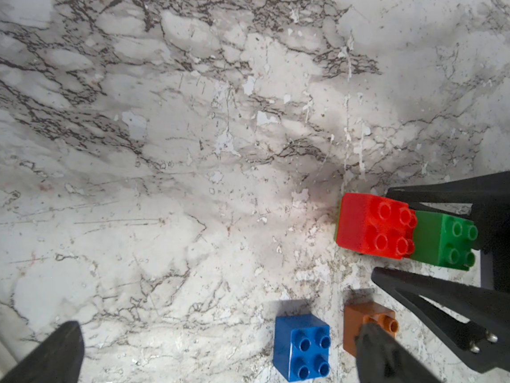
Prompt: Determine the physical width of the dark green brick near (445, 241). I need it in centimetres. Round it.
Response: Just about 4 centimetres.

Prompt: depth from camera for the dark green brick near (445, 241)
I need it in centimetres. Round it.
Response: 18 centimetres.

